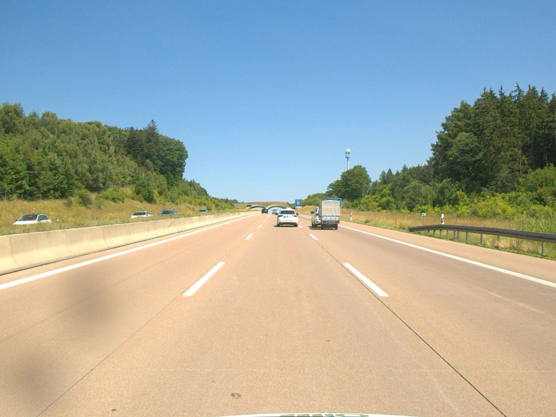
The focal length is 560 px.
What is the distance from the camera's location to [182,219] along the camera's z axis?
3731 centimetres

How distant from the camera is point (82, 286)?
10872 mm

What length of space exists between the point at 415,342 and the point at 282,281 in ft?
18.1

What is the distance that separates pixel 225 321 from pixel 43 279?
19.6 ft

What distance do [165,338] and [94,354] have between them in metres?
0.92

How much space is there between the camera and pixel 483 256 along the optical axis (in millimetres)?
17964

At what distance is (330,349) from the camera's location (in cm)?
598

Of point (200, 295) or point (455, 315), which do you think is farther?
point (200, 295)

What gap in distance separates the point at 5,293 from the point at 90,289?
1379 mm

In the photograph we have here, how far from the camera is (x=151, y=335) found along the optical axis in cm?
666

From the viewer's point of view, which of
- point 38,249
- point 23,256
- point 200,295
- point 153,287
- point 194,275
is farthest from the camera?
point 38,249

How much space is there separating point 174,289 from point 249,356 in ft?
16.3

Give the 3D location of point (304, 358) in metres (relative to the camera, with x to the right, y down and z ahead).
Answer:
(0.28, 1.48, 5.85)

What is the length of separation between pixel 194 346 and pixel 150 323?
4.93 ft

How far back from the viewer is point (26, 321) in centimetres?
750

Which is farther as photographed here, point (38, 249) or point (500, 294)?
point (38, 249)

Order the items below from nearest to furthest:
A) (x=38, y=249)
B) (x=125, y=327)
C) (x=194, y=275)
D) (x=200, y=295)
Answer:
(x=125, y=327), (x=200, y=295), (x=194, y=275), (x=38, y=249)

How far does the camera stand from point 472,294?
996 centimetres

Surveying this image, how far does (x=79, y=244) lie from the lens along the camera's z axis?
17873 millimetres

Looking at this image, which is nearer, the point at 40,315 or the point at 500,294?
the point at 40,315

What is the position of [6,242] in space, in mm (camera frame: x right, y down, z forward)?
(-6344, 750, 13310)

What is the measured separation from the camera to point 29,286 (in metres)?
10.7

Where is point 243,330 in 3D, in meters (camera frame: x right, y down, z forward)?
(-0.42, 1.44, 6.98)
